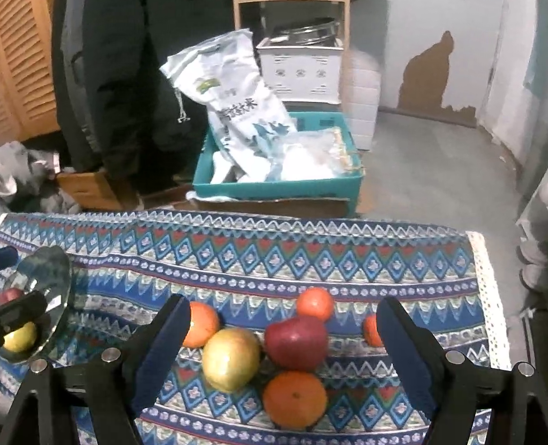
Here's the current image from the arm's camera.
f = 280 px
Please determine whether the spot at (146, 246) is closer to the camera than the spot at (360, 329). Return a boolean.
False

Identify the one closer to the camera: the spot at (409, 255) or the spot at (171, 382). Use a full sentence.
Between the spot at (409, 255) and the spot at (171, 382), the one that comes first in depth is the spot at (171, 382).

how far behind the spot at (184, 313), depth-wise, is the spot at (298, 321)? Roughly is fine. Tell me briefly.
Depth-wise, the spot at (298, 321) exceeds the spot at (184, 313) by 0.18m.

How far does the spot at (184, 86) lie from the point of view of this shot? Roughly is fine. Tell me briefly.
The spot at (184, 86) is at a depth of 0.49m.

